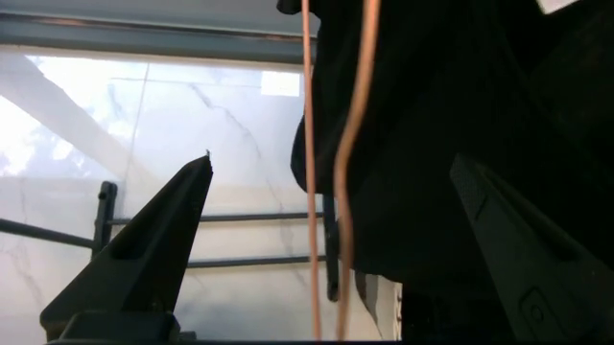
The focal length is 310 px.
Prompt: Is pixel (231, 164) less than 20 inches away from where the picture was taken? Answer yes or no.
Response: No.

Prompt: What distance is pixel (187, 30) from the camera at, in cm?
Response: 112.4 centimetres.

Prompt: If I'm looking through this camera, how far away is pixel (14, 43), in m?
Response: 1.078 metres.

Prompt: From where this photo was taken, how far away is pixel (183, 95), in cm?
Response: 111.4 centimetres.

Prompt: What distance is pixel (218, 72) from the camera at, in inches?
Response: 45.4 inches.

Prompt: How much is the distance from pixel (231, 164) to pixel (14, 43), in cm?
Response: 88.2 centimetres.

